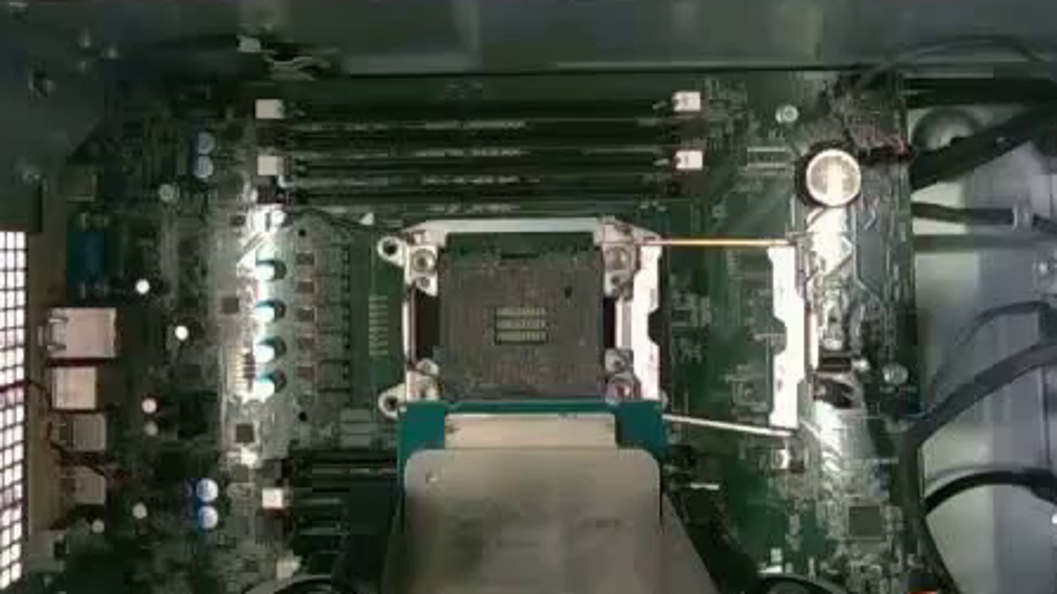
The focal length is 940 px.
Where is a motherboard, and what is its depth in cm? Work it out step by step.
Location: (310, 252)
Edges: (53, 349), (913, 346)
Apparent size = √((913 − 53)² + (349 − 346)²) = 860 px
Actual size ≈ 29.9 cm
Distance from the camera = focal length × actual size ÷ apparent size = 940 × 29.9 ÷ 860 = 32.7 cm
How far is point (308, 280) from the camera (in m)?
0.341
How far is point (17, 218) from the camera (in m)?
0.301
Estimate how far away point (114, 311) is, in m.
0.316
